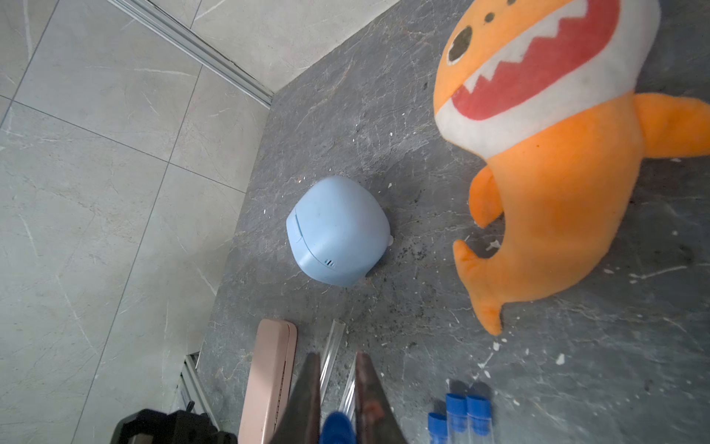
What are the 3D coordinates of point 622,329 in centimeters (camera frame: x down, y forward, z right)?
(5.9, 14.6, 16.6)

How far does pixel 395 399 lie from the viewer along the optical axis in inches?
9.13

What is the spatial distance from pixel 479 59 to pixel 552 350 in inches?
7.28

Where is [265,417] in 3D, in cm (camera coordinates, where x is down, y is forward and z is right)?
(23.0, 31.3, -9.6)

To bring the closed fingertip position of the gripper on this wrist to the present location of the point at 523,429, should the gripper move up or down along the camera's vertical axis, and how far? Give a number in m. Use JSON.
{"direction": "down", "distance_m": 0.078}

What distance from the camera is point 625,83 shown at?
0.128 m

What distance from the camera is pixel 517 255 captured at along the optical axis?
0.528 feet

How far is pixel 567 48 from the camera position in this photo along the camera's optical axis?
13.0 cm

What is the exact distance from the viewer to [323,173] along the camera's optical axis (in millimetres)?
421

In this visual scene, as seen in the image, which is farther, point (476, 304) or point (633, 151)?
point (476, 304)

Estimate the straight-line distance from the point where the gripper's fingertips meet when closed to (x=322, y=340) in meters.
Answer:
0.244

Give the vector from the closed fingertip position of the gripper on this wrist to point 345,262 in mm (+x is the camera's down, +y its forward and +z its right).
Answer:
(-15, 142, 2)

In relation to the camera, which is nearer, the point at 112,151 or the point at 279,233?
the point at 279,233

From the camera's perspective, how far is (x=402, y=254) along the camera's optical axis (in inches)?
10.53

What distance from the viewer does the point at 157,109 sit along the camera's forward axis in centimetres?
59.7

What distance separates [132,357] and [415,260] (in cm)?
68.9

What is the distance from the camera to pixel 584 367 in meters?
0.153

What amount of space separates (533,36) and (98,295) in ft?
2.568

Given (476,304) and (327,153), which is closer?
(476,304)

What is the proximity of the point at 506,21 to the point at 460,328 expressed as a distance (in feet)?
0.669

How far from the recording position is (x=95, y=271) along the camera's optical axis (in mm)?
530

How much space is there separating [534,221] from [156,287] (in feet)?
2.415

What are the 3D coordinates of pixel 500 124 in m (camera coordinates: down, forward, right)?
(-0.058, 0.156, 0.100)

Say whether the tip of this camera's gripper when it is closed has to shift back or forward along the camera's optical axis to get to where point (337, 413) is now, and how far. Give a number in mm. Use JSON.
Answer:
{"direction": "back", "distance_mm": 29}

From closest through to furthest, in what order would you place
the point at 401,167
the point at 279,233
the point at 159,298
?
the point at 401,167 < the point at 279,233 < the point at 159,298

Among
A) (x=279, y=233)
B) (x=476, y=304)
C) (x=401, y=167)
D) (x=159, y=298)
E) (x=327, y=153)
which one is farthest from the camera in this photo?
(x=159, y=298)

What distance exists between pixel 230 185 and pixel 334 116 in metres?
0.410
